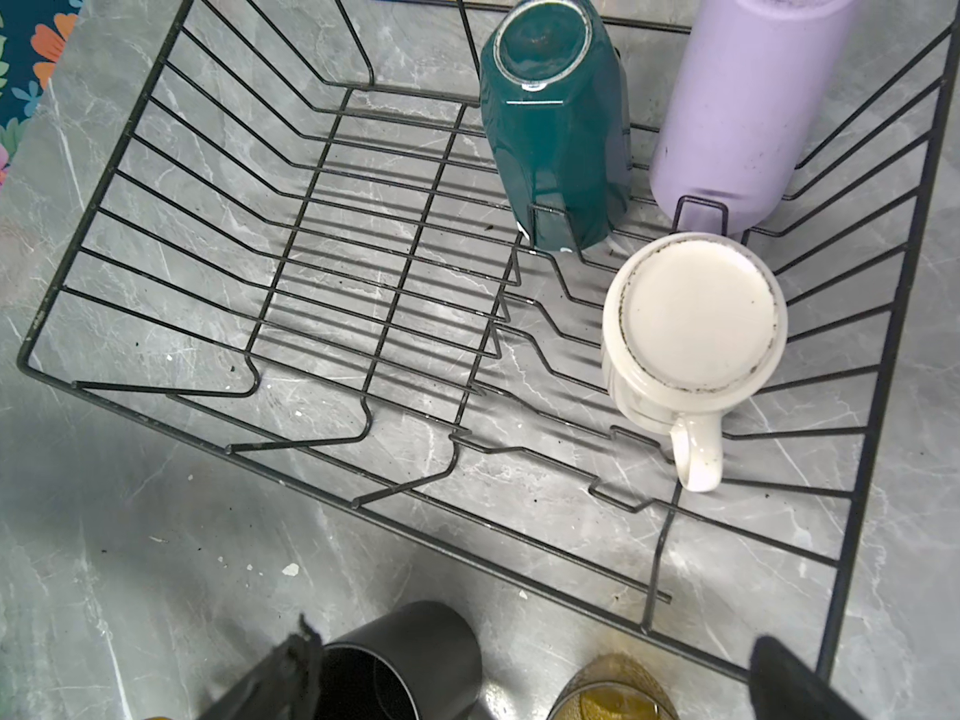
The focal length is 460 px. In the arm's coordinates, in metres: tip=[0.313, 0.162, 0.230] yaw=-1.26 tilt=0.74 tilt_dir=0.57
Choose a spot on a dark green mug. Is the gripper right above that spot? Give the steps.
Dark green mug: pixel (556, 129)
Going straight down, the gripper lands at: (597, 562)
Gap right in the picture ≈ -0.002 m
Gap up in the picture ≈ 0.197 m
Picture right, in the arm's axes = (cos(yaw), sin(yaw)) = (cos(-1.26), sin(-1.26)) = (0.306, -0.952)
Picture up, in the arm's axes = (-sin(yaw), cos(yaw)) = (0.952, 0.306)
Move = gap right * picture right + gap up * picture up = -0.002 * (0.306, -0.952) + 0.197 * (0.952, 0.306) = (0.187, 0.062) m
Goal = tip + move = (0.313, 0.162) + (0.187, 0.062) = (0.500, 0.224) m
Distance to move = sqrt(0.187^2 + 0.062^2) = 0.197 m
Lined up (within 0.02 m)? 0.197 >= 0.02, so no
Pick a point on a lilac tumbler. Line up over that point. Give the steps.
Lilac tumbler: pixel (743, 107)
Going straight down, the gripper lands at: (597, 562)
Gap right in the picture ≈ 0.084 m
Gap up in the picture ≈ 0.199 m
Picture right, in the arm's axes = (cos(yaw), sin(yaw)) = (cos(-1.26), sin(-1.26)) = (0.306, -0.952)
Picture up, in the arm's axes = (-sin(yaw), cos(yaw)) = (0.952, 0.306)
Move = gap right * picture right + gap up * picture up = 0.084 * (0.306, -0.952) + 0.199 * (0.952, 0.306) = (0.215, -0.019) m
Goal = tip + move = (0.313, 0.162) + (0.215, -0.019) = (0.528, 0.143) m
Distance to move = sqrt(0.215^2 + (-0.019)^2) = 0.216 m
Already lined up (within 0.02 m)? 0.216 >= 0.02, so no
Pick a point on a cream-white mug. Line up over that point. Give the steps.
Cream-white mug: pixel (692, 321)
Going straight down, the gripper lands at: (597, 562)
Gap right in the picture ≈ 0.054 m
Gap up in the picture ≈ 0.107 m
Picture right, in the arm's axes = (cos(yaw), sin(yaw)) = (cos(-1.26), sin(-1.26)) = (0.306, -0.952)
Picture up, in the arm's axes = (-sin(yaw), cos(yaw)) = (0.952, 0.306)
Move = gap right * picture right + gap up * picture up = 0.054 * (0.306, -0.952) + 0.107 * (0.952, 0.306) = (0.118, -0.019) m
Goal = tip + move = (0.313, 0.162) + (0.118, -0.019) = (0.431, 0.143) m
Distance to move = sqrt(0.118^2 + (-0.019)^2) = 0.120 m
Already lined up (within 0.02 m)? 0.120 >= 0.02, so no
